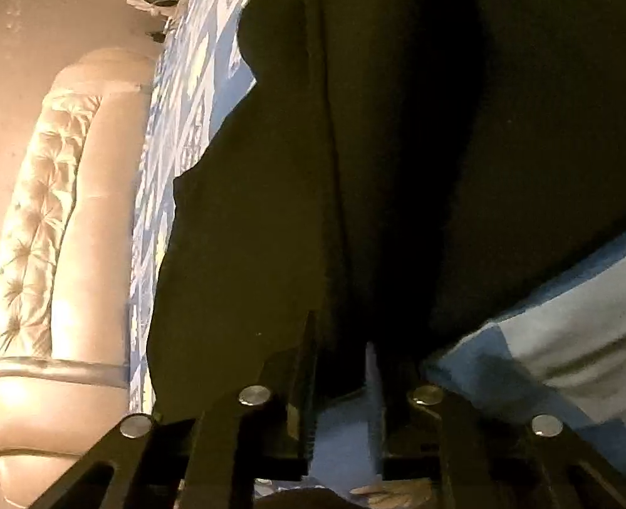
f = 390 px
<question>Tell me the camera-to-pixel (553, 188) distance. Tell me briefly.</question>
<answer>Looks like 0.082 m.</answer>
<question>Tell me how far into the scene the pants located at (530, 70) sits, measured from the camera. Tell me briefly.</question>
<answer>About 0.082 m.</answer>
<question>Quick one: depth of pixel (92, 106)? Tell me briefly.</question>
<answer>1.452 m or so.</answer>
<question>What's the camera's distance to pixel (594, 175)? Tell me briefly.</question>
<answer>0.072 m from the camera.</answer>
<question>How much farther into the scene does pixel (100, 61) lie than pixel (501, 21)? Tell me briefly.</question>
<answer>1.489 m farther.</answer>
